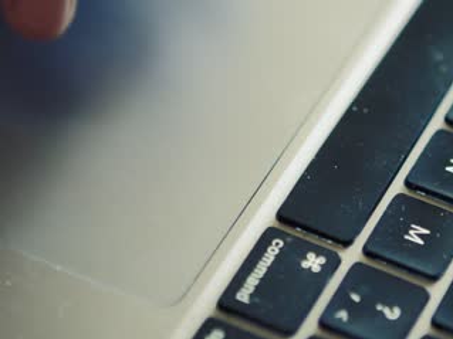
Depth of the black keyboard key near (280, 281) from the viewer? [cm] 31.1 centimetres
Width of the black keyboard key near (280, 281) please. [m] 0.018 metres
